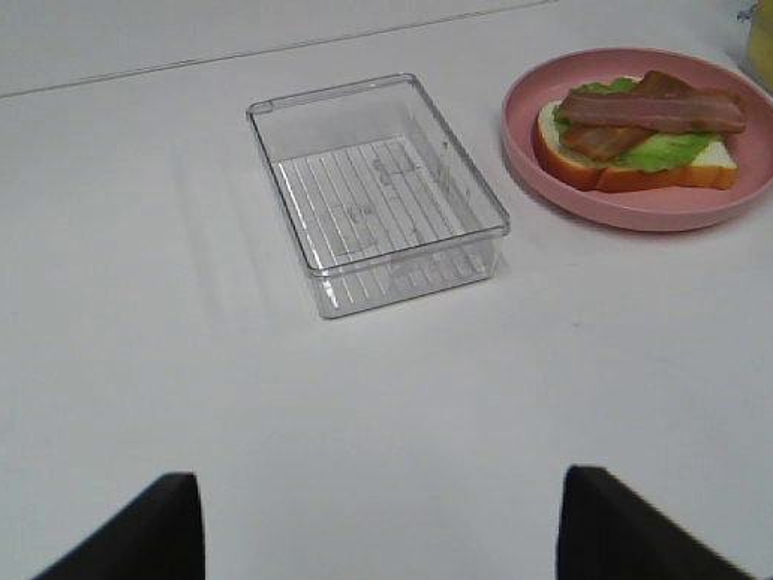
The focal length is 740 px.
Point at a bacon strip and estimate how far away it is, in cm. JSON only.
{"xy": [701, 111], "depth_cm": 55.5}
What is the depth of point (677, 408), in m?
0.428
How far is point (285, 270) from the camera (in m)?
0.507
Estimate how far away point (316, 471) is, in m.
0.404
